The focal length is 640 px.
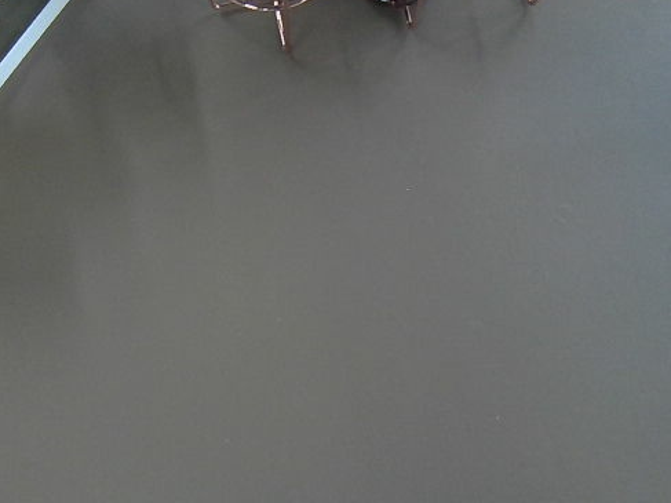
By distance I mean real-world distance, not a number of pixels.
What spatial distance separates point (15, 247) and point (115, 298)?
0.071 metres

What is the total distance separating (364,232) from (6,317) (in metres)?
0.230

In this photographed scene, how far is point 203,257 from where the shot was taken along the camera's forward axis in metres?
0.405

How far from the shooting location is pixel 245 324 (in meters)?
0.399

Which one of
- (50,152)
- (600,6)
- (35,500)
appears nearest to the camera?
(35,500)

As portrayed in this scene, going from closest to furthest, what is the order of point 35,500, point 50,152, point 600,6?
point 35,500 → point 50,152 → point 600,6

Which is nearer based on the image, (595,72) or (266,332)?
(266,332)

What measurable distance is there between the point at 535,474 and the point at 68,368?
0.969 ft

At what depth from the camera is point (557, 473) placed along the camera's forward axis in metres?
0.392

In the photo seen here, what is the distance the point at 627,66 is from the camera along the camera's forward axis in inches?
17.10

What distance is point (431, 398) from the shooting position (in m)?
0.396

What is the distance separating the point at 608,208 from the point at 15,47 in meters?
0.393

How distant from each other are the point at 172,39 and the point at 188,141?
7.0cm

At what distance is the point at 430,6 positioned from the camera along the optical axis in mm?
435

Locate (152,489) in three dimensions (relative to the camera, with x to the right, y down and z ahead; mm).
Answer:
(-111, 144, 382)

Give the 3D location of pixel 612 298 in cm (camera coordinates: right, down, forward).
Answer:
(17.7, 3.0, 41.0)

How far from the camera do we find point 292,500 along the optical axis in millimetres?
384

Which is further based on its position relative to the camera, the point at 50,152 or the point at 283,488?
the point at 50,152

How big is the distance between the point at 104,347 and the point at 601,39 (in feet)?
1.254

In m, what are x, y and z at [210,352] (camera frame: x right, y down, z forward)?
(-0.078, 0.063, 0.396)

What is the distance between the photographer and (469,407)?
39.6cm

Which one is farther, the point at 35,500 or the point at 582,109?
the point at 582,109

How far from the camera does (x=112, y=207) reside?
40.8 centimetres
